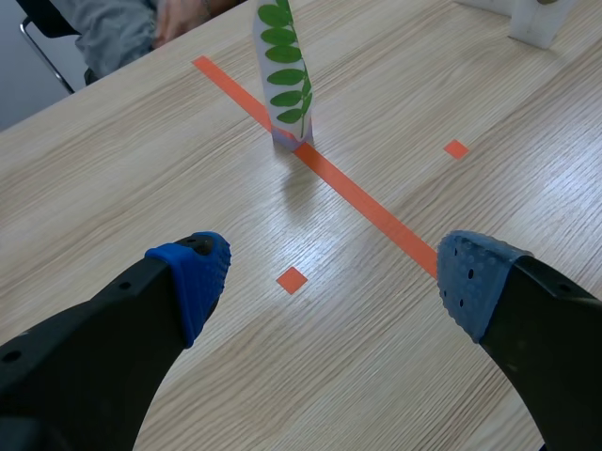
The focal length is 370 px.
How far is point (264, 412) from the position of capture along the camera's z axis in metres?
0.277

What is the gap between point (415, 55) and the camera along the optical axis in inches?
17.94

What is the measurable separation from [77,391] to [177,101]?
44.3cm

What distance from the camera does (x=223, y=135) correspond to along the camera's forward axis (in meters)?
0.418

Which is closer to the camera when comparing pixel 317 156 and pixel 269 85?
pixel 269 85

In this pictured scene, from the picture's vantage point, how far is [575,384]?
0.078m

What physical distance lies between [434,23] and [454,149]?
0.720ft

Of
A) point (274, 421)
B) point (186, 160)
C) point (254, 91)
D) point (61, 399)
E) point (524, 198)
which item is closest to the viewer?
point (61, 399)

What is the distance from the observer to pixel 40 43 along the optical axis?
75.9cm

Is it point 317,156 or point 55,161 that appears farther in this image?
point 55,161

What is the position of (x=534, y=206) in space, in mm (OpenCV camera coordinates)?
(214, -25, 340)

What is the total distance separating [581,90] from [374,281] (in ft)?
1.072

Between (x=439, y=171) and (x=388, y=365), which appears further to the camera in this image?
(x=439, y=171)

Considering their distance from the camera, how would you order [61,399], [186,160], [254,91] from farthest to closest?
[254,91], [186,160], [61,399]

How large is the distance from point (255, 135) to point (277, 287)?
18.4 centimetres

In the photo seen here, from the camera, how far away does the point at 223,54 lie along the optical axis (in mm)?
490

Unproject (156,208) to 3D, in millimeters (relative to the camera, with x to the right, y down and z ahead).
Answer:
(-151, -26, 377)

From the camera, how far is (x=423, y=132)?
395 millimetres

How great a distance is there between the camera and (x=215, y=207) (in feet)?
1.219

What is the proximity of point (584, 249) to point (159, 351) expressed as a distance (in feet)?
1.168

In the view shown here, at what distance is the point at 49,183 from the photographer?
407 mm

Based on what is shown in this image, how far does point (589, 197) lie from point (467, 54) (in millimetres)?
225

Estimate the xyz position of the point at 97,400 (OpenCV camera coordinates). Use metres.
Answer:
(-0.042, 0.035, 0.075)
